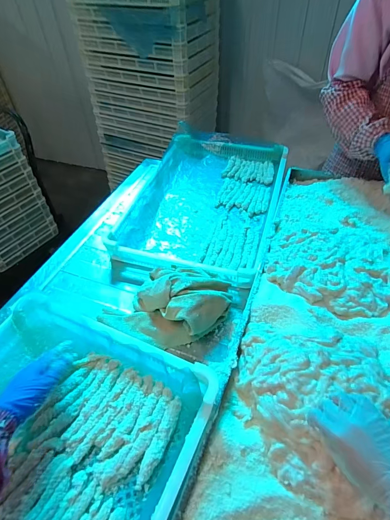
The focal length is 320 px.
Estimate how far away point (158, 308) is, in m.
0.613
